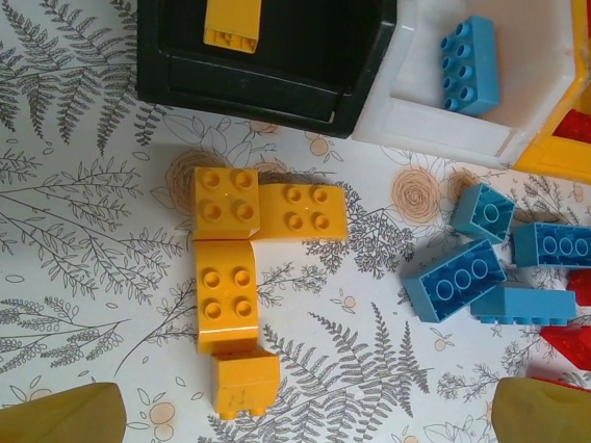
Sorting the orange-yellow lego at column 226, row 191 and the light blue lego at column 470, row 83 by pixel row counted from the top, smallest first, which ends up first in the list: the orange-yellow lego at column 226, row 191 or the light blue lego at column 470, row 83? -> the light blue lego
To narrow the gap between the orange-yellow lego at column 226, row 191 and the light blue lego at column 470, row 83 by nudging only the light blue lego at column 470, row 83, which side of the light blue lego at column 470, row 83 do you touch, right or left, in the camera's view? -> right
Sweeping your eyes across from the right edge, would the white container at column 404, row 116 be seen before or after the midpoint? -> before
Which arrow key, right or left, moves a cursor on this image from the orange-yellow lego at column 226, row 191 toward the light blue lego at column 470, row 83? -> right
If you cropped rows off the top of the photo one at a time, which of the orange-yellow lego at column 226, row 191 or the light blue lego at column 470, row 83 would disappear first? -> the light blue lego
